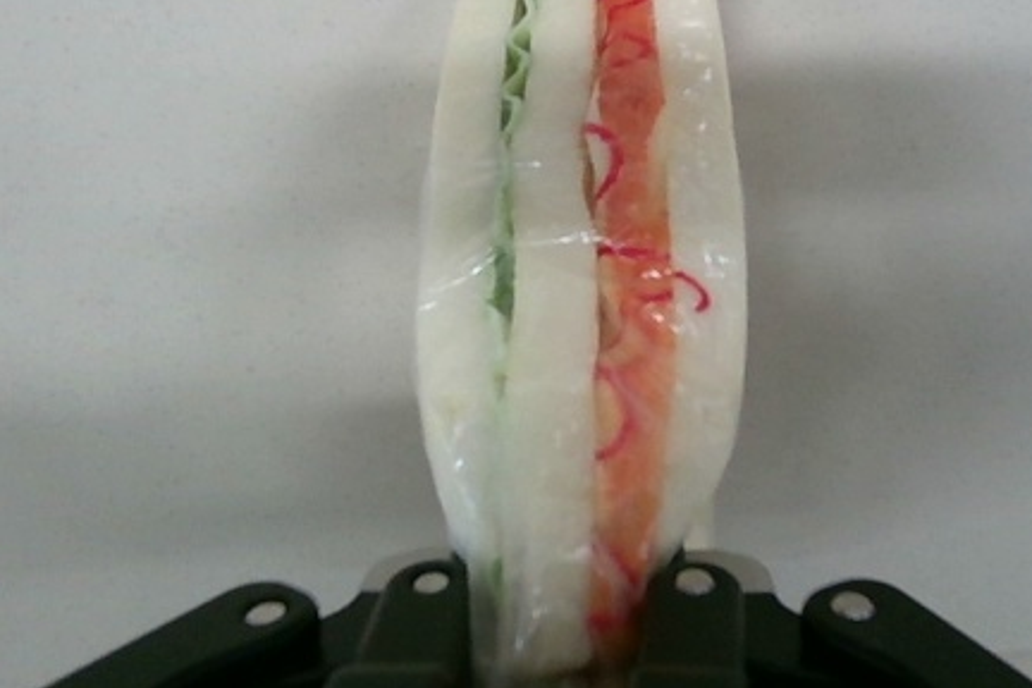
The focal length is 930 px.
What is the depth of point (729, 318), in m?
0.128
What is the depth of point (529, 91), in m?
0.143
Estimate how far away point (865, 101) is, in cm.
20.4
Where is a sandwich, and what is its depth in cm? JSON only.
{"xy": [576, 299], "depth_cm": 12.5}
